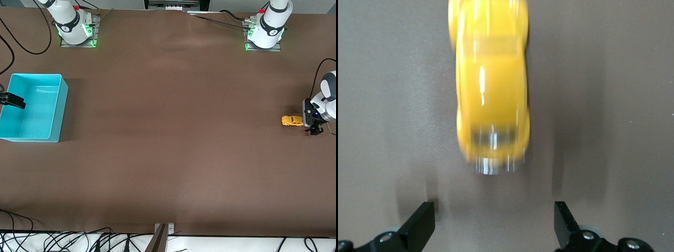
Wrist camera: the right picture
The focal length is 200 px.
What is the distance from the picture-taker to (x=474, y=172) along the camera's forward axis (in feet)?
0.482

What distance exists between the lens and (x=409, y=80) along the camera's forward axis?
135 millimetres

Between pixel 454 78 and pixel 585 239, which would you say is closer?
pixel 585 239

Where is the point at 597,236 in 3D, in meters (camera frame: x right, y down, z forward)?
(0.046, 0.055, 0.103)

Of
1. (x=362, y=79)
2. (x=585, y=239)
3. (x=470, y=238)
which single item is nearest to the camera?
(x=585, y=239)

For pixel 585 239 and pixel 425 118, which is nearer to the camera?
pixel 585 239

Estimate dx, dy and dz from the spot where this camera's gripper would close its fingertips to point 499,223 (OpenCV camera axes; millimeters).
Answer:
(4, 10, -10)

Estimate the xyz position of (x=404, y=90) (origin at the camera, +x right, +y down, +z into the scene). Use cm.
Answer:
(-6.9, -2.5, 13.5)

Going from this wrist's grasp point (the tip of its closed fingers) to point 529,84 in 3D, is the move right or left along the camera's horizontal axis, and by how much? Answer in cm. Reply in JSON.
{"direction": "right", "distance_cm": 2.6}

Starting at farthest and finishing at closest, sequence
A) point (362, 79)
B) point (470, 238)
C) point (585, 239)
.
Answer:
point (470, 238) > point (362, 79) > point (585, 239)

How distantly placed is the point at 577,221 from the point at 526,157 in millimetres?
68

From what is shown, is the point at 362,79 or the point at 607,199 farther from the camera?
the point at 607,199

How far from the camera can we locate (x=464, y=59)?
0.367ft

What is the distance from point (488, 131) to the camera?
0.384 ft

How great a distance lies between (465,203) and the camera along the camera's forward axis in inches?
5.87

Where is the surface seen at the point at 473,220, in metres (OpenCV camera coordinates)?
(-0.025, 0.069, 0.151)

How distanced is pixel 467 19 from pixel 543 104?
0.240ft

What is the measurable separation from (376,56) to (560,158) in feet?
0.473

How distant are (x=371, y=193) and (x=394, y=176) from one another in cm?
2.0

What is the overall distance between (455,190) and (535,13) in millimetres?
136

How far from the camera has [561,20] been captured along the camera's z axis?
14.0cm

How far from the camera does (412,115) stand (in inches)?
5.42

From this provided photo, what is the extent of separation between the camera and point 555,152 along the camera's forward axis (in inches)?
5.97

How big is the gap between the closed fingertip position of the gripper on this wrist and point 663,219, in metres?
0.140

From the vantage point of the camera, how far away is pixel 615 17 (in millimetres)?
144

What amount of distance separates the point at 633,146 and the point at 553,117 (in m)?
0.070

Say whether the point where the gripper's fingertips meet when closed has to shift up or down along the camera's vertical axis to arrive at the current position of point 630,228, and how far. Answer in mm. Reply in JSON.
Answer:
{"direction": "down", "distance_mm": 20}
